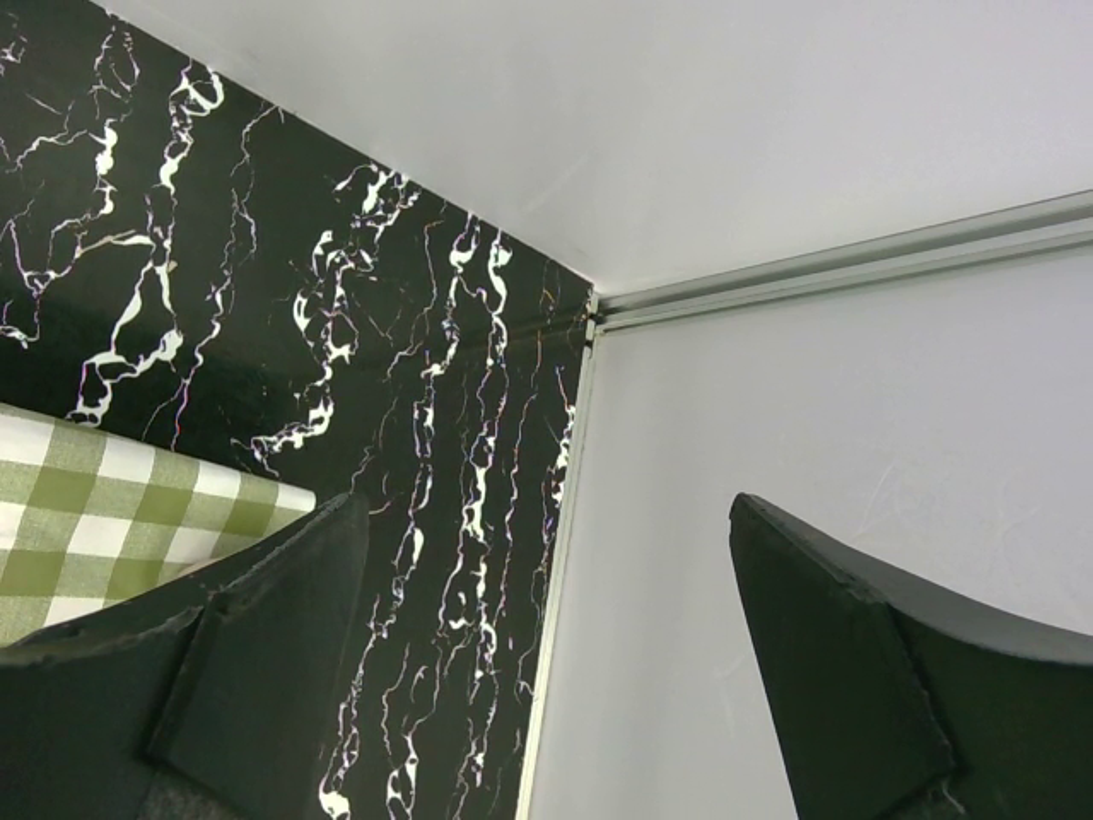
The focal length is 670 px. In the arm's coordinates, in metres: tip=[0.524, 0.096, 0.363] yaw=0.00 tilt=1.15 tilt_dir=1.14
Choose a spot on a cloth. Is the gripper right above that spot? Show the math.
Cloth: pixel (108, 513)
Spot straight below the gripper: (165, 498)
Gap right in the picture ~ -0.027 m
Gap up in the picture ~ -0.008 m
Picture right, in the arm's axes = (cos(yaw), sin(yaw)) = (cos(0.00), sin(0.00)) = (1.000, 0.000)
Picture up, in the arm's axes = (-sin(yaw), cos(yaw)) = (0.000, 1.000)
Move = gap right * picture right + gap up * picture up = -0.027 * (1.000, 0.000) + (-0.008) * (0.000, 1.000) = (-0.027, -0.008) m
Target = tip + move = (0.524, 0.096) + (-0.027, -0.008) = (0.497, 0.088) m
Distance to move = sqrt((-0.027)**2 + (-0.008)**2) = 0.028 m
Lined up (within 0.02 m)? 0.028 >= 0.02, so no
